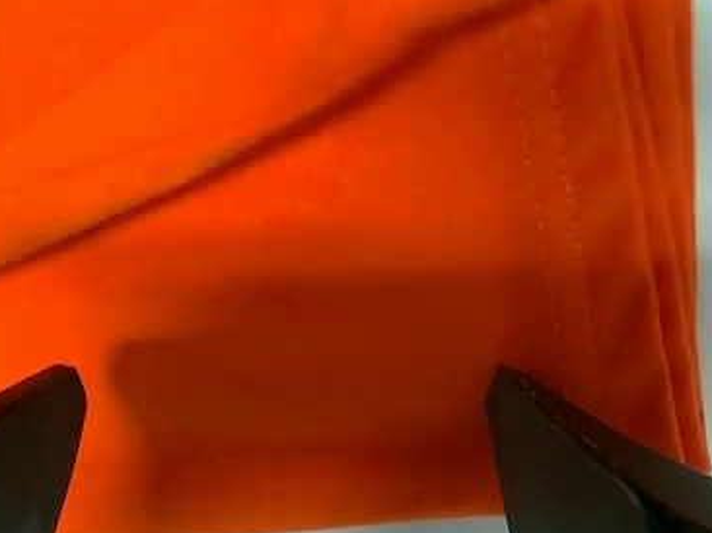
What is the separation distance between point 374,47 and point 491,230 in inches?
1.52

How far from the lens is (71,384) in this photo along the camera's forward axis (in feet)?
0.462

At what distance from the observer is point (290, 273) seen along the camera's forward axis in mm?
148

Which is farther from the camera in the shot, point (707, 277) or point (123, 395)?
point (123, 395)

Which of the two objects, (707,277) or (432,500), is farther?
(432,500)

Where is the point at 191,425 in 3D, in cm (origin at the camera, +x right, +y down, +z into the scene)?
(-3.6, 3.4, 16.2)

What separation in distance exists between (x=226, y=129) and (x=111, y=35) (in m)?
0.028

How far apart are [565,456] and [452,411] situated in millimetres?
45

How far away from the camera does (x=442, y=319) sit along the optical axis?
5.80 inches

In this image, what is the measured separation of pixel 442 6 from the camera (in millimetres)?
128

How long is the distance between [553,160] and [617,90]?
0.015m

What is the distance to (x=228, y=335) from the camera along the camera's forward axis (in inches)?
6.08

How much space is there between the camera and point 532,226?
13.9cm

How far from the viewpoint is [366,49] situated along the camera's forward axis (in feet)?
0.431

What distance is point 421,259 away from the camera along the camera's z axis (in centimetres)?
14.4

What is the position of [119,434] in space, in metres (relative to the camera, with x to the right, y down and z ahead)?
(-0.053, 0.037, 0.165)

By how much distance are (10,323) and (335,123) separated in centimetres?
8.3

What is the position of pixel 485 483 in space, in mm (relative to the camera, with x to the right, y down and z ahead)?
(27, 45, 157)

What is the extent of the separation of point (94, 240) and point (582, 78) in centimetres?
9.7

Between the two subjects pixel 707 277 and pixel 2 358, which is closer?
pixel 707 277

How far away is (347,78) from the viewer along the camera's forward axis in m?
0.134
